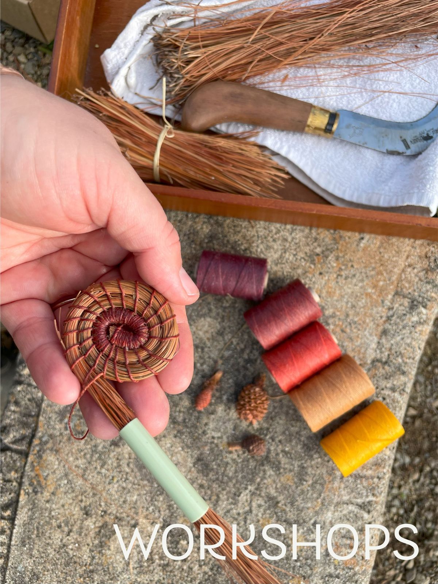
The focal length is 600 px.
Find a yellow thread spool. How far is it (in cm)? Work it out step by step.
Position in the image: (362, 437)
Opposite edges: (331, 459), (394, 415)
Apparent span = √((394 − 331)² + (459 − 415)²) = 77 px
Physical span ≈ 6.1 cm
Distance = focal length × physical span / apparent span = 600 × 6.1 / 77 = 47.5 cm
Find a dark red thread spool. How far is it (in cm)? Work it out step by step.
Position in the image: (283, 313)
Opposite edges: (253, 332), (315, 294)
Apparent span = √((315 − 253)² + (332 − 294)²) = 73 px
Physical span ≈ 5.8 cm
Distance = focal length × physical span / apparent span = 600 × 5.8 / 73 = 47.7 cm
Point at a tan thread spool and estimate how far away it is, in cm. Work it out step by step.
Position in the image: (331, 392)
Opposite edges: (300, 413), (364, 371)
Apparent span = √((364 − 300)² + (413 − 371)²) = 77 px
Physical span ≈ 6.0 cm
Distance = focal length × physical span / apparent span = 600 × 6.0 / 77 = 46.8 cm
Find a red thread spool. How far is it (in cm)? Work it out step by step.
Position in the image: (301, 355)
Opposite edges: (271, 374), (332, 336)
Apparent span = √((332 − 271)² + (374 − 336)²) = 72 px
Physical span ≈ 5.6 cm
Distance = focal length × physical span / apparent span = 600 × 5.6 / 72 = 46.7 cm
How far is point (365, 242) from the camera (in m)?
0.510
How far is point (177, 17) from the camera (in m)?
0.469
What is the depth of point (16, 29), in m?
0.561
